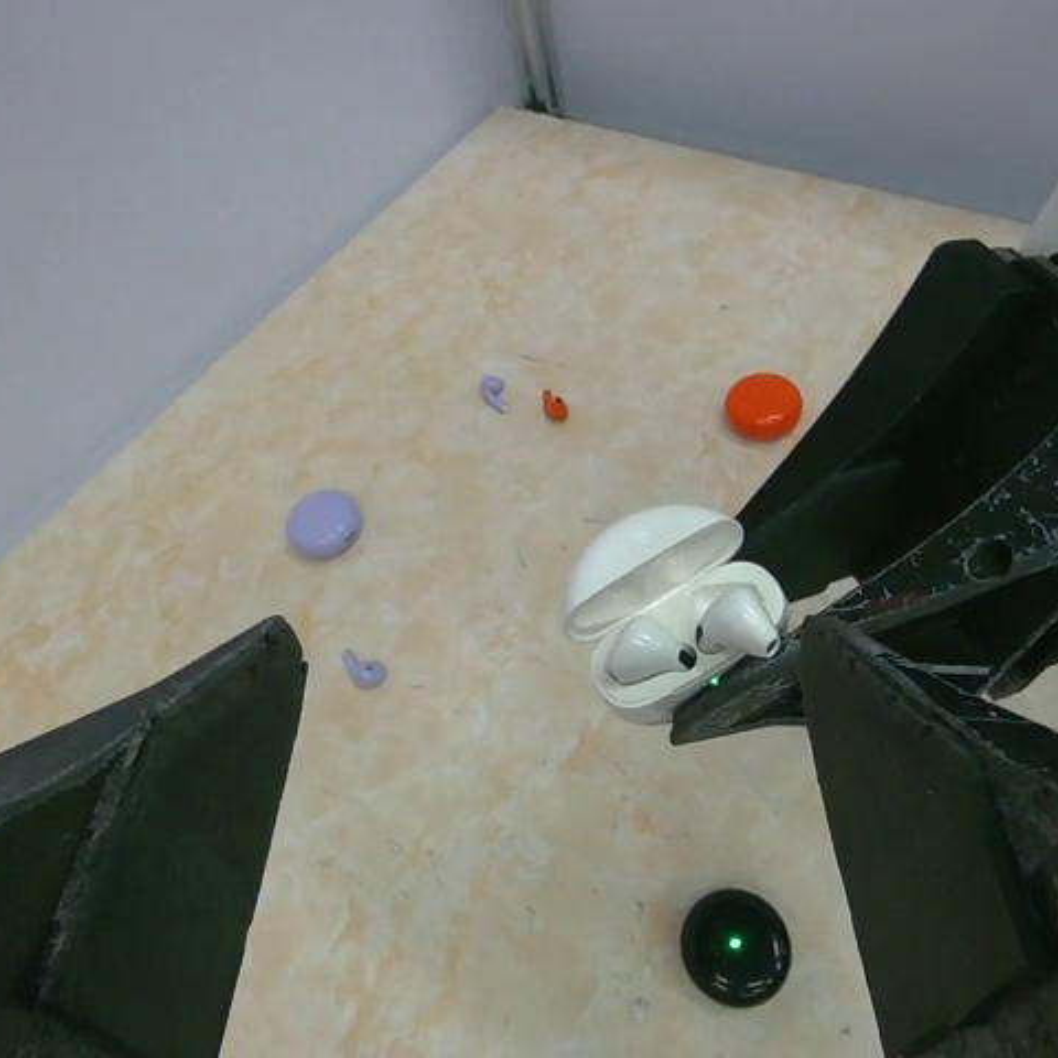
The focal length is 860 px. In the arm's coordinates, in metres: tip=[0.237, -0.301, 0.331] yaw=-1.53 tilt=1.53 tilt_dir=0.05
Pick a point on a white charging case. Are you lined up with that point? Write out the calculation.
White charging case: pixel (655, 563)
Where the gripper would land if it went straight down: (691, 981)
Gap right in the image ≈ 0.016 m, after correcting for the viewing angle (in raw pixels, the point is left of the landing spot)
Gap up in the image ≈ 0.035 m
Image right, in the arm's axes = (cos(yaw), sin(yaw)) = (cos(-1.53), sin(-1.53)) = (0.041, -0.999)
Image up, in the arm's axes = (-sin(yaw), cos(yaw)) = (0.999, 0.041)
Move = gap right × image right + gap up × image up = 0.016 × (0.041, -0.999) + 0.035 × (0.999, 0.041) = (0.036, -0.015) m
New position = tip + move = (0.237, -0.301) + (0.036, -0.015) = (0.273, -0.316) m
Distance to move = √(0.036² + (-0.015)²) = 0.039 m
Lined up (within 0.02 m)? 0.039 ≥ 0.02, so no
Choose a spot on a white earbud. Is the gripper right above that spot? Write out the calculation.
White earbud: pixel (646, 651)
Where the gripper would land if it went straight down: (691, 981)
Gap right in the image ≈ 0.012 m, after correcting for the viewing angle (in raw pixels, the point is left of the landing spot)
Gap up in the image ≈ 0.021 m
Image right, in the arm's axes = (cos(yaw), sin(yaw)) = (cos(-1.53), sin(-1.53)) = (0.041, -0.999)
Image up, in the arm's axes = (-sin(yaw), cos(yaw)) = (0.999, 0.041)
Move = gap right × image right + gap up × image up = 0.012 × (0.041, -0.999) + 0.021 × (0.999, 0.041) = (0.021, -0.011) m
New position = tip + move = (0.237, -0.301) + (0.021, -0.011) = (0.258, -0.312) m
Distance to move = √(0.021² + (-0.011)²) = 0.024 m
Lined up (within 0.02 m)? 0.024 ≥ 0.02, so no
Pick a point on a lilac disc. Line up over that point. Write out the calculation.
Lilac disc: pixel (322, 527)
Where the gripper would land if it went straight down: (691, 981)
Gap right in the image ≈ -0.212 m
Gap up in the image ≈ 0.269 m
Image right, in the arm's axes = (cos(yaw), sin(yaw)) = (cos(-1.53), sin(-1.53)) = (0.041, -0.999)
Image up, in the arm's axes = (-sin(yaw), cos(yaw)) = (0.999, 0.041)
Move = gap right × image right + gap up × image up = -0.212 × (0.041, -0.999) + 0.269 × (0.999, 0.041) = (0.260, 0.223) m
New position = tip + move = (0.237, -0.301) + (0.260, 0.223) = (0.497, -0.078) m
Distance to move = √(0.260² + 0.223²) = 0.343 m
Lined up already (within 0.02 m)? 0.343 ≥ 0.02, so no
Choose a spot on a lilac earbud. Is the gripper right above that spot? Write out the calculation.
Lilac earbud: pixel (366, 673)
Where the gripper would land if it went straight down: (691, 981)
Gap right in the image ≈ -0.173 m
Gap up in the image ≈ 0.167 m
Image right, in the arm's axes = (cos(yaw), sin(yaw)) = (cos(-1.53), sin(-1.53)) = (0.041, -0.999)
Image up, in the arm's axes = (-sin(yaw), cos(yaw)) = (0.999, 0.041)
Move = gap right × image right + gap up × image up = -0.173 × (0.041, -0.999) + 0.167 × (0.999, 0.041) = (0.160, 0.180) m
New position = tip + move = (0.237, -0.301) + (0.160, 0.180) = (0.397, -0.121) m
Distance to move = √(0.160² + 0.180²) = 0.241 m
Lined up (within 0.02 m)? 0.241 ≥ 0.02, so no
